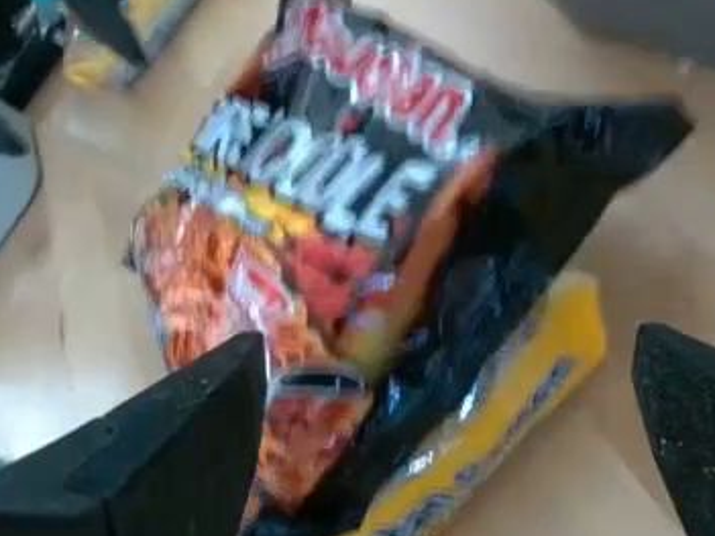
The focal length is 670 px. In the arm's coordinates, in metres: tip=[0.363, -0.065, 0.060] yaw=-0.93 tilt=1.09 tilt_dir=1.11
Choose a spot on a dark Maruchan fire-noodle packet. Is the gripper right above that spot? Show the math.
Dark Maruchan fire-noodle packet: at (373, 215)
Where the gripper would land: (624, 443)
Error right in the picture ~ -0.015 m
Error up in the picture ~ 0.032 m
Picture right, in the arm's axes = (cos(yaw), sin(yaw)) = (cos(-0.93), sin(-0.93)) = (0.598, -0.802)
Picture up, in the arm's axes = (-sin(yaw), cos(yaw)) = (0.802, 0.598)
Move = error right * picture right + error up * picture up = -0.015 * (0.598, -0.802) + 0.032 * (0.802, 0.598) = (0.017, 0.031) m
Goal = tip + move = (0.363, -0.065) + (0.017, 0.031) = (0.380, -0.034) m
Distance to move = sqrt(0.017**2 + 0.031**2) = 0.035 m
Lined up (within 0.02 m)? 0.035 >= 0.02, so no
